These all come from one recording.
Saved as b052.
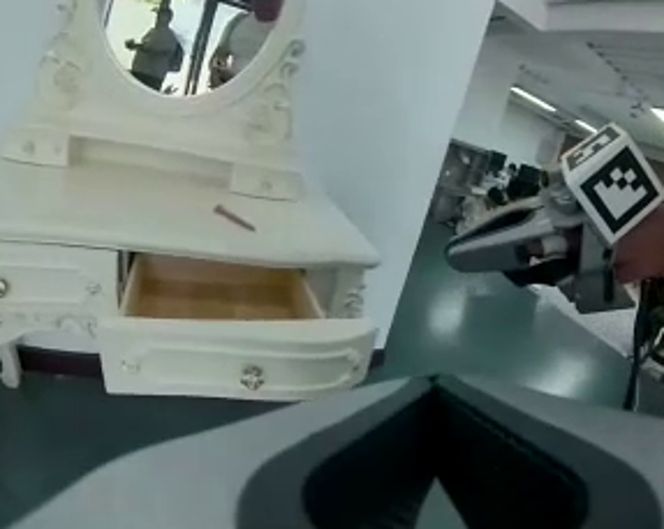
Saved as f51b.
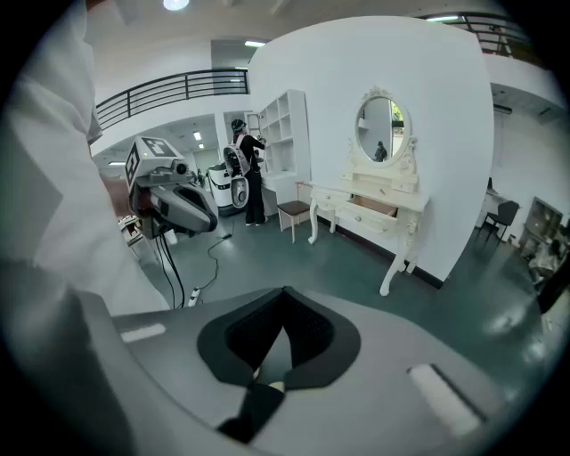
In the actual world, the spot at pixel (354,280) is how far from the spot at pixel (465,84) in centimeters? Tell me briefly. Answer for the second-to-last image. Just about 85.4 cm.
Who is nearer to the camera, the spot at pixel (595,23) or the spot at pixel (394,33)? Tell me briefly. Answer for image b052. Should be the spot at pixel (394,33).
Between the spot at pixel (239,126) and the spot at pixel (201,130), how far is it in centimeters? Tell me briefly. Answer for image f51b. Best guess: 309.3 cm.
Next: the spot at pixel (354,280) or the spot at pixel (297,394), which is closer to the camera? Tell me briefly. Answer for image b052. The nearer one is the spot at pixel (297,394).
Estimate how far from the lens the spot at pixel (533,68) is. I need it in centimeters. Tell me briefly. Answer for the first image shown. Somewhere near 357.5 cm.
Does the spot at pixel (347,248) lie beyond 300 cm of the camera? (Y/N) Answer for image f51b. N.
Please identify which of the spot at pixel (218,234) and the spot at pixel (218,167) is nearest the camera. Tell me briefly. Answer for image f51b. Should be the spot at pixel (218,234).
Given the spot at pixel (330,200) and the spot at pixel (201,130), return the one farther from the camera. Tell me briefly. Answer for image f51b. The spot at pixel (201,130).
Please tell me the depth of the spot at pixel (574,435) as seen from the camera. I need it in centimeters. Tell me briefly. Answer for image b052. Approximately 6.5 cm.
